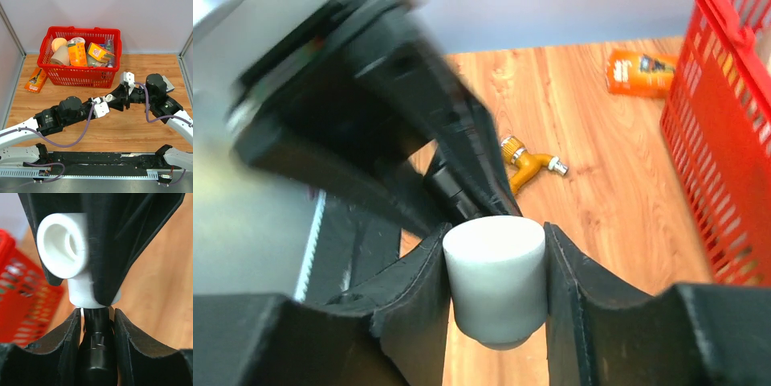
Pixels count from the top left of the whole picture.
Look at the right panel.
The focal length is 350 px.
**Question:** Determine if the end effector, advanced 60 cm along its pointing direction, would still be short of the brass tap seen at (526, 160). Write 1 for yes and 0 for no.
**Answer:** 0

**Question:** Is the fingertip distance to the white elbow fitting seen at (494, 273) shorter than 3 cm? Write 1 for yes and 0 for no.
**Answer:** 0

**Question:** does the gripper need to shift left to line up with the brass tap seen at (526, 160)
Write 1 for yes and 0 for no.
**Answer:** 0

